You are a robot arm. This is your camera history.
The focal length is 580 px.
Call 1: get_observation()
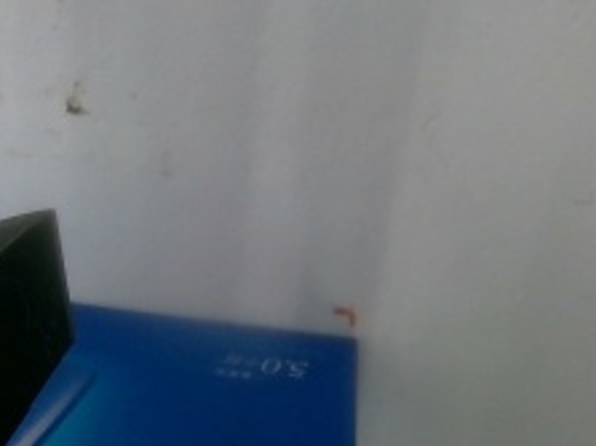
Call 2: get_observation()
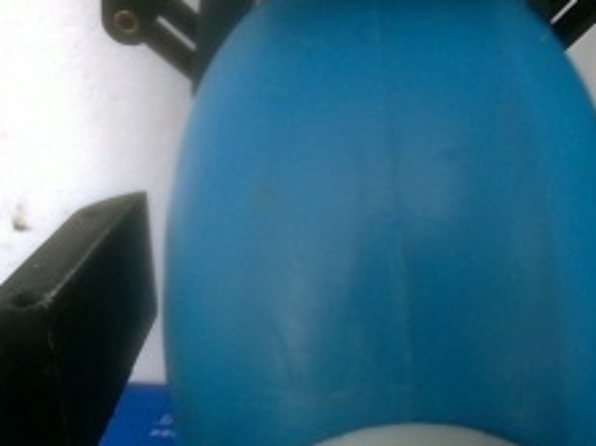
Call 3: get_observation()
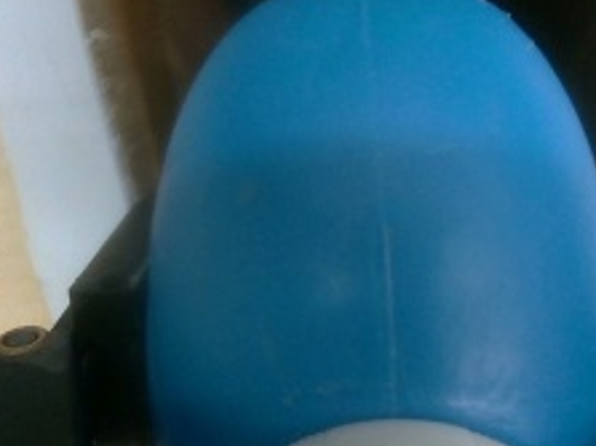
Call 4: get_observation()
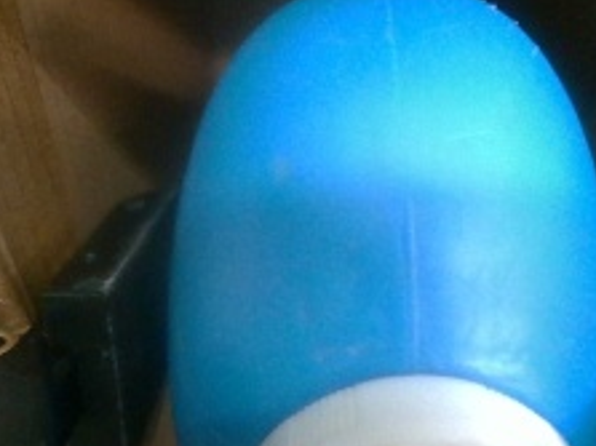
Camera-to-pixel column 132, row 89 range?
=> 4.8 inches.
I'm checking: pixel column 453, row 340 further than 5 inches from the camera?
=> No.
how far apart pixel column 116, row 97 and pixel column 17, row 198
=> 1.6 inches.
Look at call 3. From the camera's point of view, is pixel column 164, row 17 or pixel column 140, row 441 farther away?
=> Pixel column 164, row 17.
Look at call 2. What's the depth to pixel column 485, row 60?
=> 2.6 inches.
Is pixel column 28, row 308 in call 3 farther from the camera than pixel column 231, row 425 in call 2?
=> Yes.
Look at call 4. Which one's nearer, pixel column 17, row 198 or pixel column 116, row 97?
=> Pixel column 17, row 198.
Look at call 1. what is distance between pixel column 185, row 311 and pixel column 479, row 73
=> 6.0 inches.
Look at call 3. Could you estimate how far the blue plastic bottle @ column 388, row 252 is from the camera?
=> 2.6 inches.
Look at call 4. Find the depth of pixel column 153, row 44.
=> 5.4 inches.
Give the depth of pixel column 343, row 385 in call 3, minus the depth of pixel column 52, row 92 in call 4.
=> -1.0 inches.
